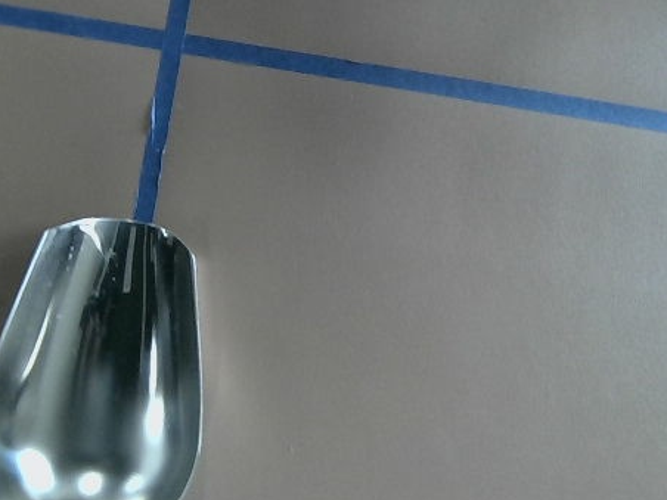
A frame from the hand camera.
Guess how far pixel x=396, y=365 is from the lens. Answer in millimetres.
Around 336 mm.

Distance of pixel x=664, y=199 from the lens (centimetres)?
About 35.0 cm from the camera.

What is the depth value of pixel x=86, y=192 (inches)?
Estimated at 12.9 in.

